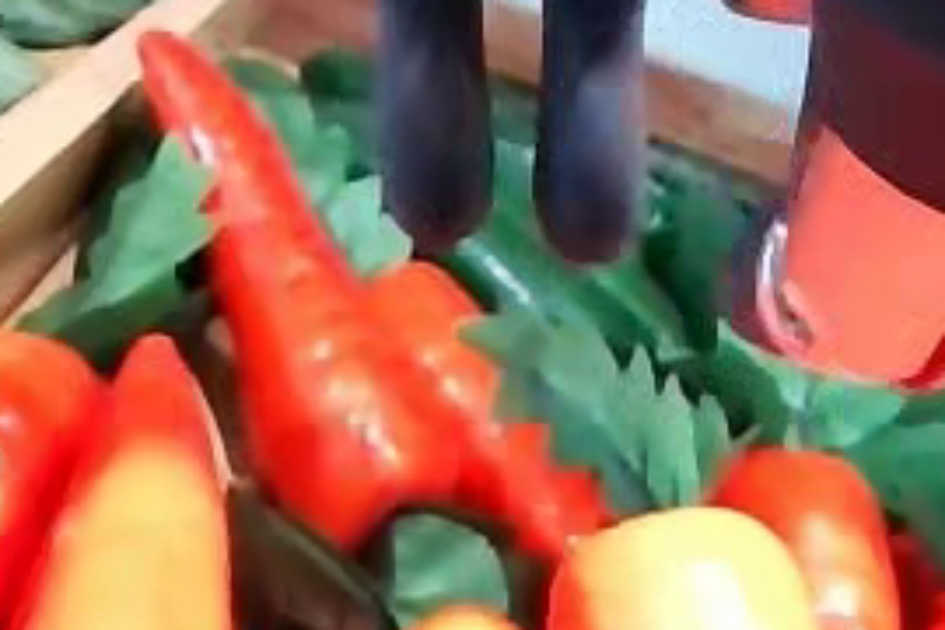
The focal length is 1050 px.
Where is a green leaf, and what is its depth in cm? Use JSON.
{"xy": [131, 292], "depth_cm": 22.2}
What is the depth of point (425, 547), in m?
0.219
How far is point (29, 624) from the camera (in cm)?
15.6
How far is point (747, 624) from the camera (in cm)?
15.5
